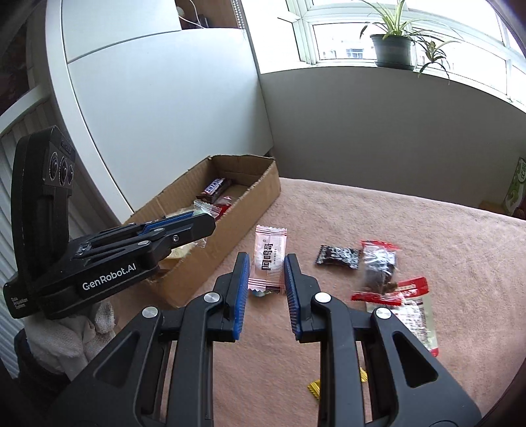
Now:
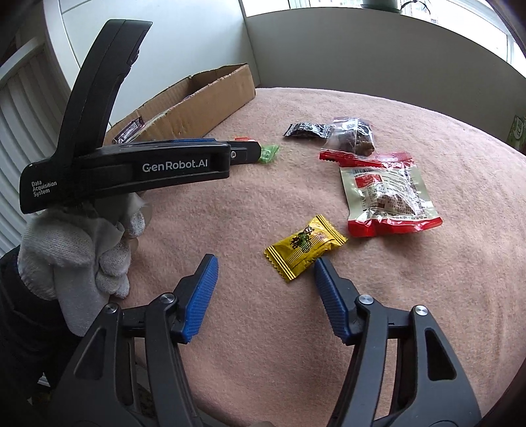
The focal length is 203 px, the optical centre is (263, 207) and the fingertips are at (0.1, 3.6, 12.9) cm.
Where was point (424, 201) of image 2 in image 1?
[430, 331]
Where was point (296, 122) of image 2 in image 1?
[326, 241]
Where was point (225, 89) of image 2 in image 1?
[254, 198]
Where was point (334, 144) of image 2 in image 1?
[363, 278]
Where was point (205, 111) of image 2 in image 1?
[236, 226]
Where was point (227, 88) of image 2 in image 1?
[257, 196]
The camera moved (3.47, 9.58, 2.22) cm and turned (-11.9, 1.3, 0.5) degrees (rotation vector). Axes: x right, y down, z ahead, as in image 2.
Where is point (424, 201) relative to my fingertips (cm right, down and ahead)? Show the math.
Match in image 1: (430, 331)
Lens distortion: too large to triangulate
Estimated depth: about 11.8 cm
Right of the camera: about 12.3 cm
Down from the camera: about -0.4 cm
From the fingertips = (right, down, depth) - fingertips = (12.3, -0.4, 11.8) - (0.1, 3.6, 12.9) = (12.2, -4.0, -1.1) cm
Between the fingers? no
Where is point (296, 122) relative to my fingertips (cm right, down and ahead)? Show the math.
Match in image 1: (326, 241)
Lens distortion: too large to triangulate
Estimated depth: about 23.4 cm
Right of the camera: about 4.0 cm
Down from the camera: about -10.5 cm
From the fingertips = (right, down, depth) - fingertips = (4.0, -10.5, 23.4) - (0.1, 3.6, 12.9) = (3.9, -14.1, 10.5) cm
Between the fingers? no
